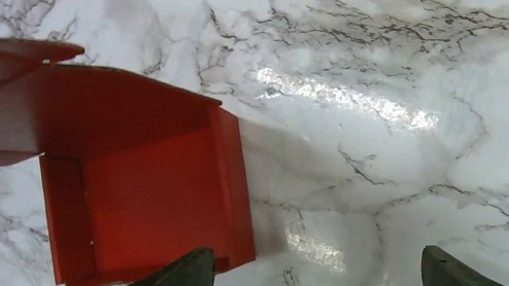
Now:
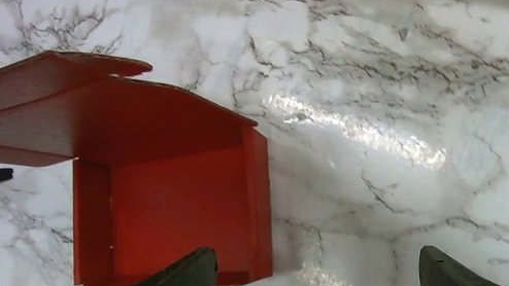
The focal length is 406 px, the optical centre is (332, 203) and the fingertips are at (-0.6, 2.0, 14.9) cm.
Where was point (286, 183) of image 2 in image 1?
[262, 162]
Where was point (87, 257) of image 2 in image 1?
[65, 255]
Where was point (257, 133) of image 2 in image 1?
[225, 112]
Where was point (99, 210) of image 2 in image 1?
[73, 206]
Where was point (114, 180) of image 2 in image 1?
[87, 173]
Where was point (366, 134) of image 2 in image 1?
[339, 104]
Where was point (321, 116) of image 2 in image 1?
[292, 89]
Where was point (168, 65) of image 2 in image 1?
[128, 47]
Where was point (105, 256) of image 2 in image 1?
[86, 252]
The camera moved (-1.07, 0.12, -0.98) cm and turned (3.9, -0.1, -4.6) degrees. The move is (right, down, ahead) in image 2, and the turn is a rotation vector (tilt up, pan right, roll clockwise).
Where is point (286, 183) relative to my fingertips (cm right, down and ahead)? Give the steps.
In image 1: (262, 162)
Lens distortion: small
Without the rotation = (262, 162) rotated by (-3.9, 0.1, 4.6) degrees = (265, 184)
Disparity in x = 265 − 286 = -21 px
Pixels from centre = 265 − 332 = -67 px
Depth = (focal length × move right − pixels from centre × move ahead) / disparity = (406 × (-1.07) − (-67) × (-0.98)) / (-21) = (-434.42 − 65.66) / (-21) = -500.08 / (-21) = 23.8 cm
Right of the camera = (x − centre x) × depth / focal length = (286 − 332) × 23.8 / 406 = -2.7 cm
Down from the camera = (y − centre y) × depth / focal length = (183 − 203) × 23.8 / 406 = -1.2 cm
From the fingertips = (right, down, depth) − fingertips = (-2.7, -1.2, 23.8) − (-0.6, 2.0, 14.9) = (-2.1, -3.2, 8.9) cm
Between the fingers? no
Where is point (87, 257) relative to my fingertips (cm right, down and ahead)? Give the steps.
In image 1: (65, 255)
Lens distortion: small
Without the rotation = (65, 255) rotated by (-3.9, 0.1, 4.6) degrees = (59, 261)
Disparity in x = 59 − 87 = -28 px
Pixels from centre = 59 − 332 = -273 px
Depth = (focal length × move right − pixels from centre × move ahead) / disparity = (406 × (-1.07) − (-273) × (-0.98)) / (-28) = (-434.42 − 267.54) / (-28) = -701.96 / (-28) = 25.1 cm
Right of the camera ≈ -15.4 cm
Down from the camera ≈ 3.4 cm
From the fingertips = (right, down, depth) − fingertips = (-15.4, 3.4, 25.1) − (-0.6, 2.0, 14.9) = (-14.8, 1.4, 10.2) cm
Between the fingers? no
